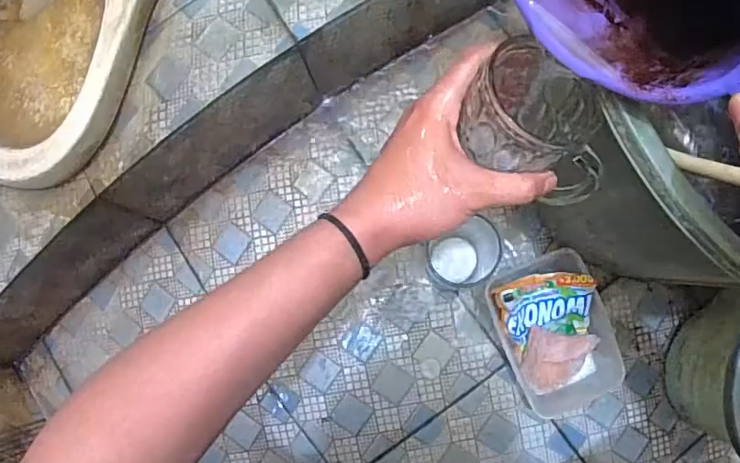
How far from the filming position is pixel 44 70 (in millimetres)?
596

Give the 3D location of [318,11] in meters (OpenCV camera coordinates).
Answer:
(-0.059, -0.216, 0.531)

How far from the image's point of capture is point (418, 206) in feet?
1.07

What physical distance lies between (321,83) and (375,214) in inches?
14.54

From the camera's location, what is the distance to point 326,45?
0.57 m

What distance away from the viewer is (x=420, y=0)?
590 mm

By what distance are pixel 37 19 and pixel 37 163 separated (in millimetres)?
289

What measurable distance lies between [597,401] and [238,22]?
0.60 meters

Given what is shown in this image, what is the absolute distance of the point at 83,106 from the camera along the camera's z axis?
1.608ft

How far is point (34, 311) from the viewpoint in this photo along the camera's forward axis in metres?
0.62

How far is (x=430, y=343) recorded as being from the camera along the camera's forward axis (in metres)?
0.66

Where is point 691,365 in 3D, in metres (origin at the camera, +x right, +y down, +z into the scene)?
(0.362, 0.153, 0.556)

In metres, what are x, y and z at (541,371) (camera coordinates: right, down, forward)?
(0.195, 0.162, 0.616)

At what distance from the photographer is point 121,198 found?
0.57 meters

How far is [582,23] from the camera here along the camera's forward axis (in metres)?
0.27
